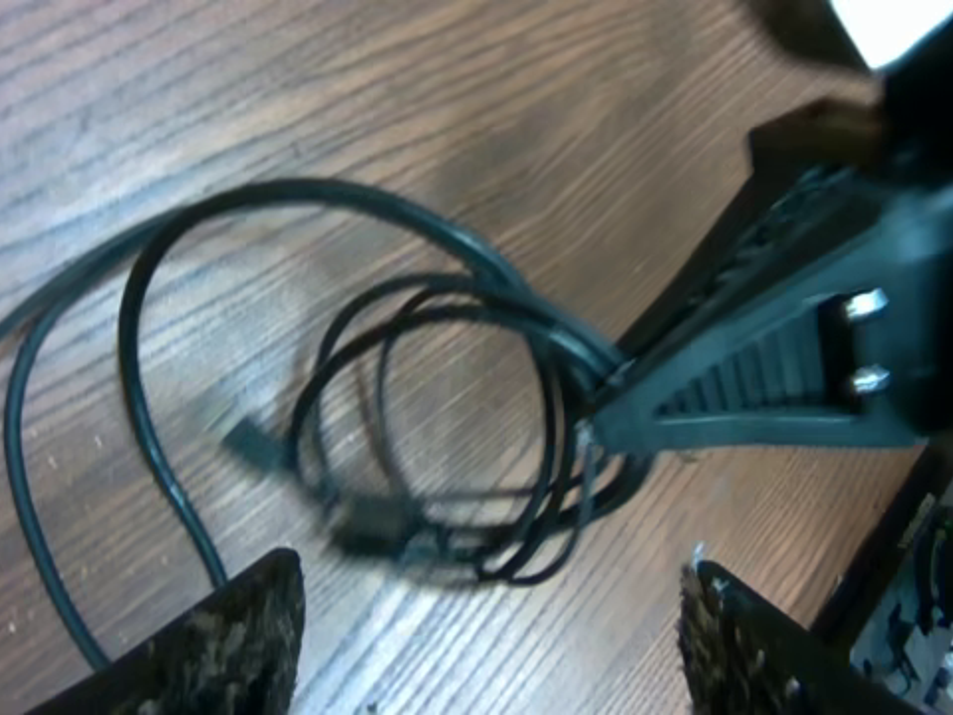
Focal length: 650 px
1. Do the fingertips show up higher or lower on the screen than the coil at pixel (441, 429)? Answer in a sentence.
In the photo, the fingertips appear lower than the coil at pixel (441, 429).
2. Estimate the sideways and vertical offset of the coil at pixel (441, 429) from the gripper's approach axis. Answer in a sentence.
The gripper should go 2.3 cm to the left and 6.6 cm down.
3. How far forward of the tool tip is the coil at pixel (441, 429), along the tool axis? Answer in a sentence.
Only counting the approach direction, the coil at pixel (441, 429) is forward of the fingertip plane by 14.7 cm.
